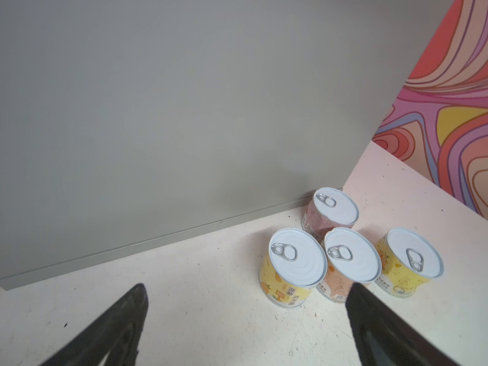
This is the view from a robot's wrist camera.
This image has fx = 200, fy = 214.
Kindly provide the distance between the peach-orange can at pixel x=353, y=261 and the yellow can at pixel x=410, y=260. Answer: 8.9cm.
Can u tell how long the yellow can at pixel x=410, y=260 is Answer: 9.6cm.
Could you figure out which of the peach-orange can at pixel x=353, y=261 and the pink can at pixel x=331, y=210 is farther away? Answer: The pink can.
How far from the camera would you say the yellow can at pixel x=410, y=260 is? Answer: 28.3cm.
